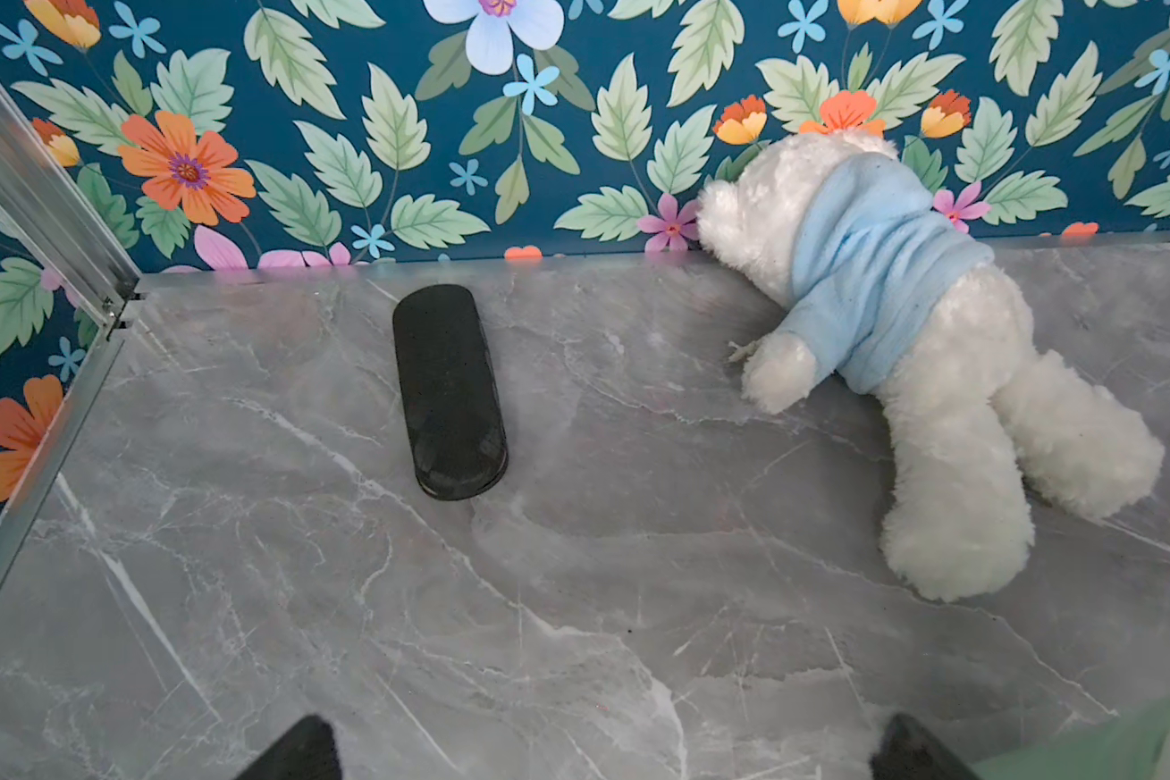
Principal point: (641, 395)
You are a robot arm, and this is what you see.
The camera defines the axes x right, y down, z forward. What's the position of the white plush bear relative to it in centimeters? (23.4, 0.4, 37.0)
